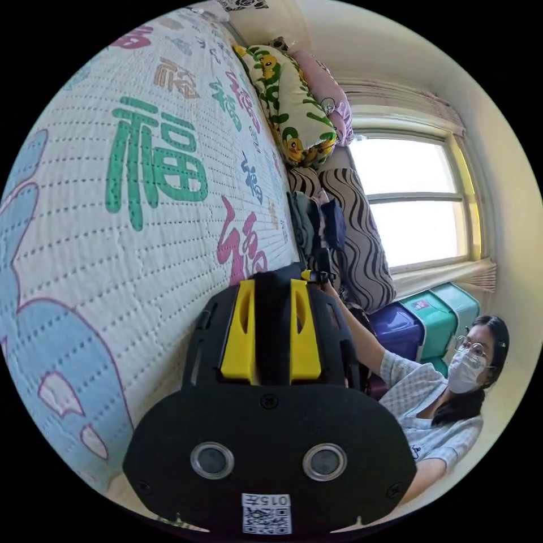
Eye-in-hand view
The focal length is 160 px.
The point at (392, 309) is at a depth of 1.295 metres.
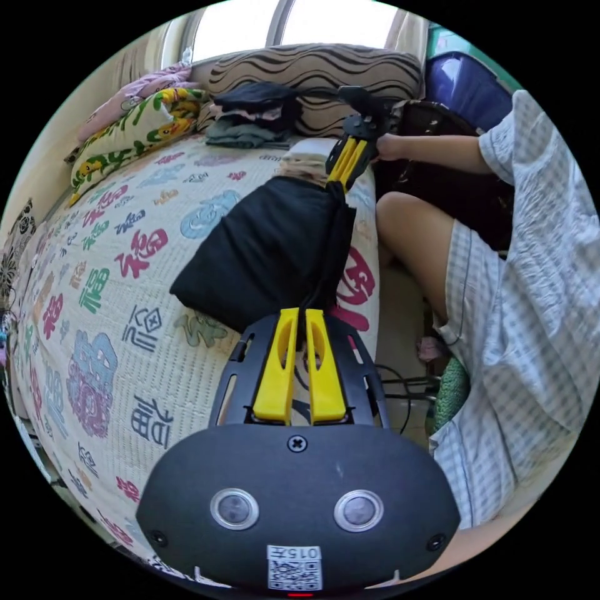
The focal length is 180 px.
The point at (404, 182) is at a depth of 0.646 metres.
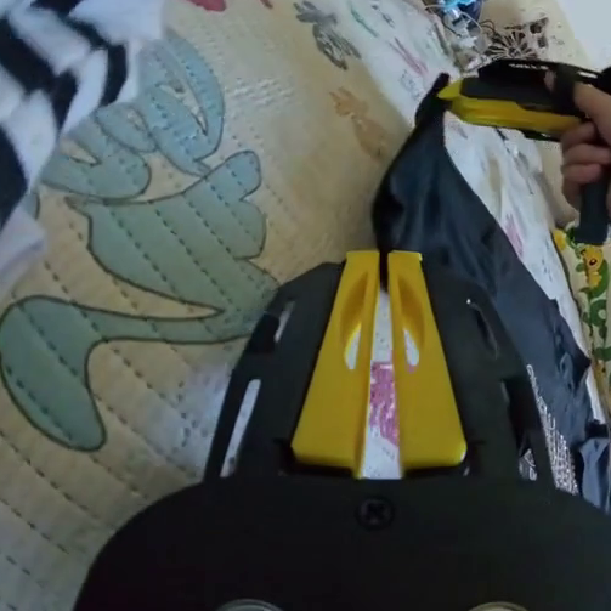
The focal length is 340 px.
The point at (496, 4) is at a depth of 1.473 metres.
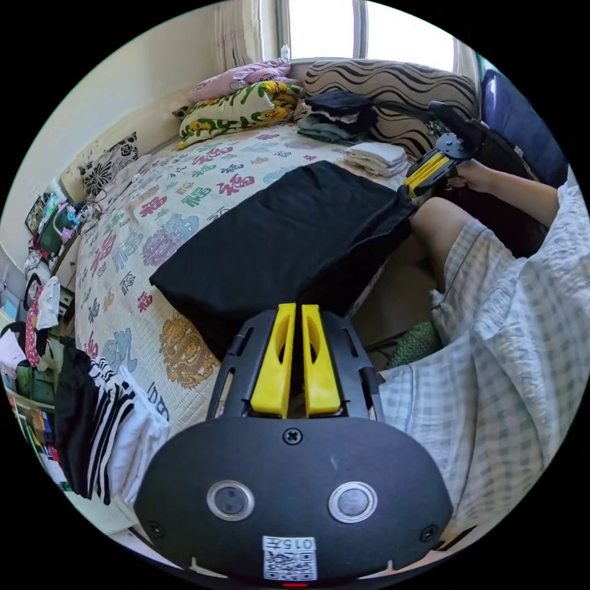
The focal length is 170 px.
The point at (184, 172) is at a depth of 0.729 metres.
